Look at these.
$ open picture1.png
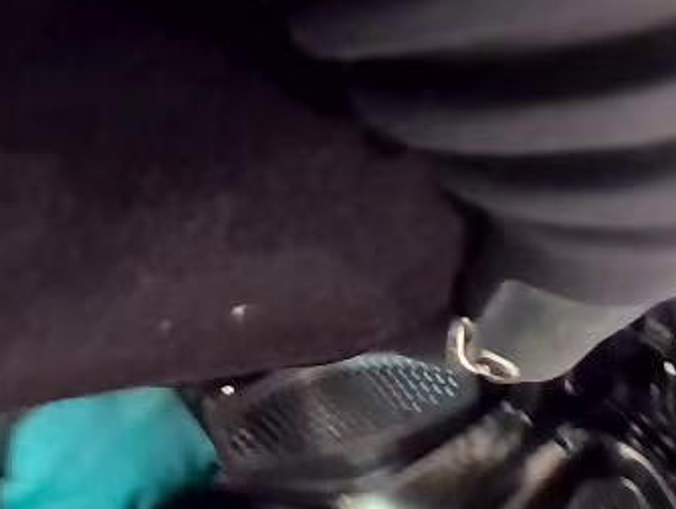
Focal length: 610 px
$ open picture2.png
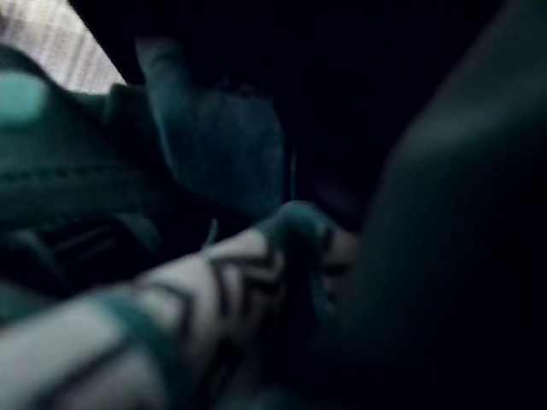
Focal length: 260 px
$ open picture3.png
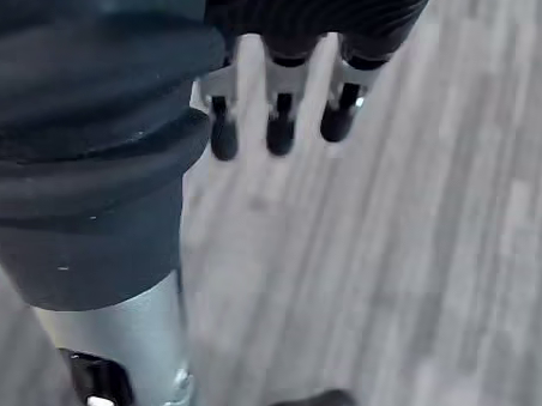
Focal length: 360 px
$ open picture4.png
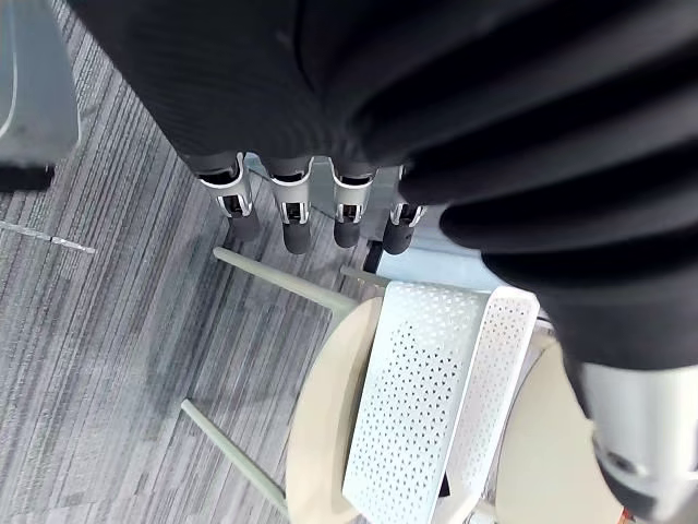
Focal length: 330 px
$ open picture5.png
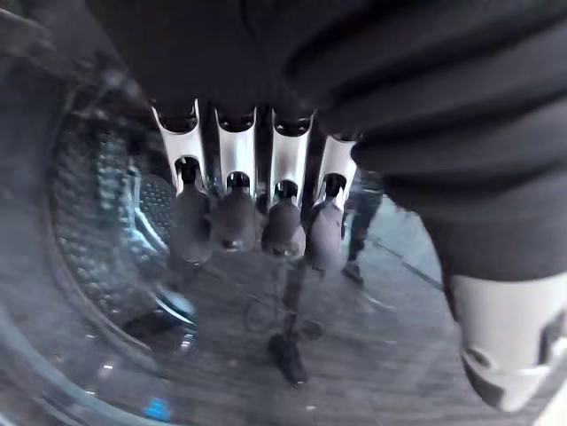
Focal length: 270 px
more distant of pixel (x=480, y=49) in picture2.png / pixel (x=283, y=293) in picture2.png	pixel (x=283, y=293) in picture2.png
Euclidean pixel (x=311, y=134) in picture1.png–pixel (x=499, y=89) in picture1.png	23 mm
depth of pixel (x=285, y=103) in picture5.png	82 mm
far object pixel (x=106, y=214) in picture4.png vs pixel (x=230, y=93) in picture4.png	pixel (x=106, y=214) in picture4.png
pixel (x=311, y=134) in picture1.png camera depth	77 mm
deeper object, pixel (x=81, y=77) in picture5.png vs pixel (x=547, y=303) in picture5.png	pixel (x=81, y=77) in picture5.png
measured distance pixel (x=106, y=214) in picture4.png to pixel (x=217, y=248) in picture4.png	207 mm
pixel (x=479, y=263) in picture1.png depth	86 mm
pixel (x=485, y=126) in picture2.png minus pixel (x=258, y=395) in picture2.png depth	-22 mm
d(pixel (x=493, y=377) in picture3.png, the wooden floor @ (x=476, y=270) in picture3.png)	158 mm
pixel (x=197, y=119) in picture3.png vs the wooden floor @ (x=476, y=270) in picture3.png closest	pixel (x=197, y=119) in picture3.png
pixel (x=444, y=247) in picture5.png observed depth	75 mm
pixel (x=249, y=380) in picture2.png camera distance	67 mm
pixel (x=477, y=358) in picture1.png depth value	98 mm
